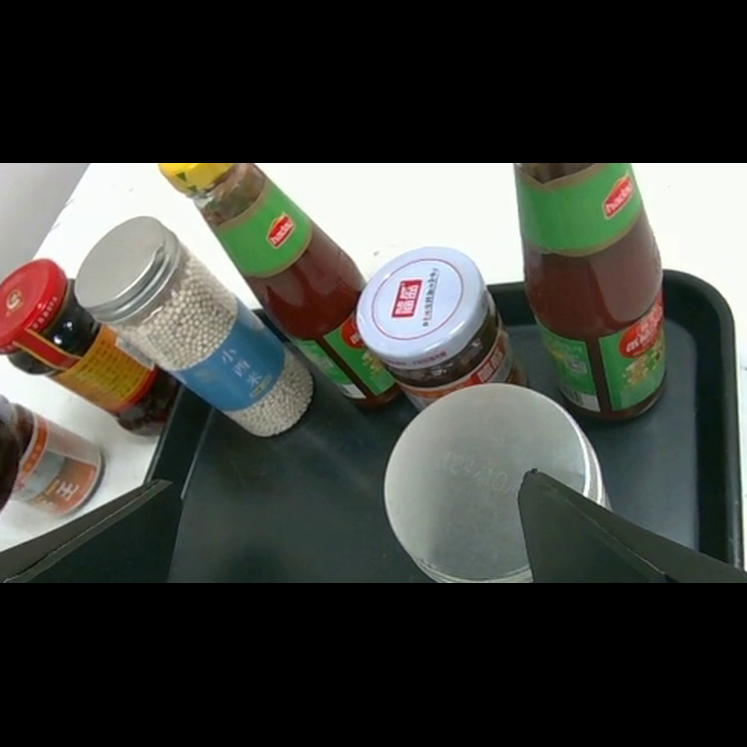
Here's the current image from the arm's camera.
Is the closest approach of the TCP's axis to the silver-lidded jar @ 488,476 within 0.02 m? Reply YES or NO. NO
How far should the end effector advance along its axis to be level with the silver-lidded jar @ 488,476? Approximately 0.01 m.
